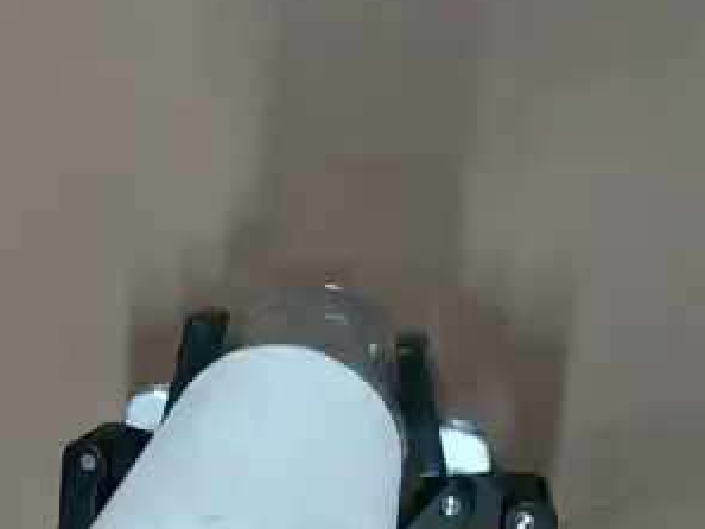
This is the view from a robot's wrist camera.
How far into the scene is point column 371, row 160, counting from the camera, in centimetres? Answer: Approx. 29.0 cm
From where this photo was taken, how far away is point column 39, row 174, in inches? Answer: Approx. 11.7 in
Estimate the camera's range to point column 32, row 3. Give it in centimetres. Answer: Approx. 28.6 cm
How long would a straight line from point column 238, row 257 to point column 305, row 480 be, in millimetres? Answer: Approx. 150 mm
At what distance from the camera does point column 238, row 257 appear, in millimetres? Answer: Approx. 299 mm
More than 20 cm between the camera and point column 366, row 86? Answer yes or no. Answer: Yes
